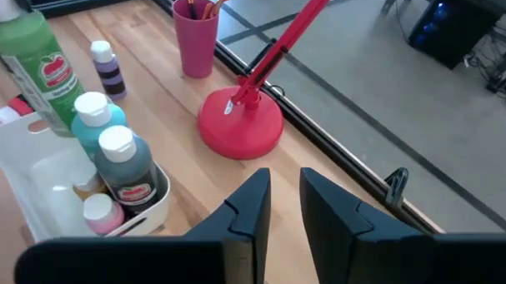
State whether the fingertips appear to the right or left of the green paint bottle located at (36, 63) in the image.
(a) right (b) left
a
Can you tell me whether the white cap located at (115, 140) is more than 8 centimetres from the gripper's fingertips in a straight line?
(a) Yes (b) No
a
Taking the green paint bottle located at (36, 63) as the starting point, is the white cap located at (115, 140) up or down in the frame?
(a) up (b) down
b
